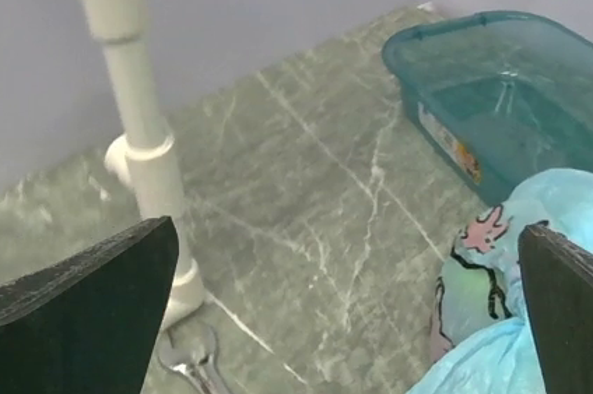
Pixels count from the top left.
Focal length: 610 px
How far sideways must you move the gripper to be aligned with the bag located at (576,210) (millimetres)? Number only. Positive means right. 159
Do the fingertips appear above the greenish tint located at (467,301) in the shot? yes
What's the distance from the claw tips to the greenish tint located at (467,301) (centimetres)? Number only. 31.5
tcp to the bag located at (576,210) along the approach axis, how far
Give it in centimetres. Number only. 17.9
